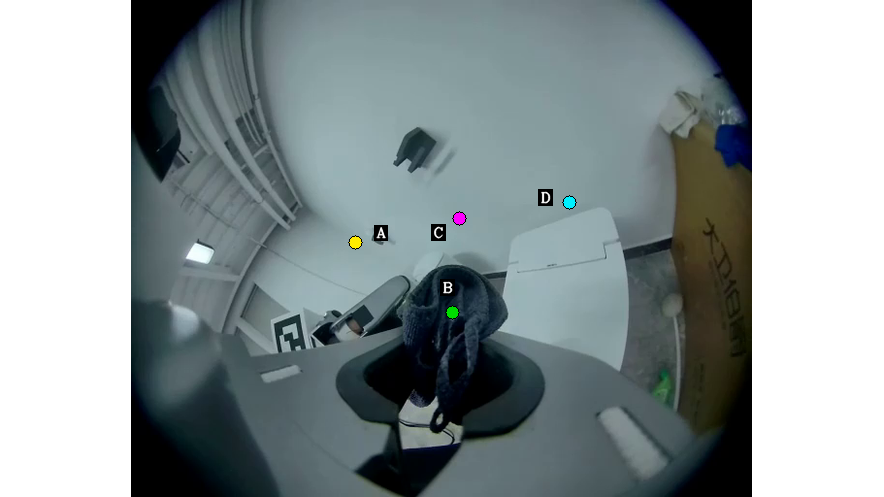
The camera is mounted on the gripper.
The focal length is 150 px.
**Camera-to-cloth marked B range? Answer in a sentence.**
The range from the camera to the cloth marked B is 68 millimetres.

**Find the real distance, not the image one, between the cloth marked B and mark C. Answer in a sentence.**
The 3D distance between the cloth marked B and mark C comes to 833 millimetres.

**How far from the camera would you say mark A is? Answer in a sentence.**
In this image, the depth of mark A is roughly 2318 millimetres.

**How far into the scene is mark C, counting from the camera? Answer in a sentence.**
The distance from the camera to mark C is 861 millimetres.

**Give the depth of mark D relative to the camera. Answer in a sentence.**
The camera sees mark D at a depth of 469 millimetres.

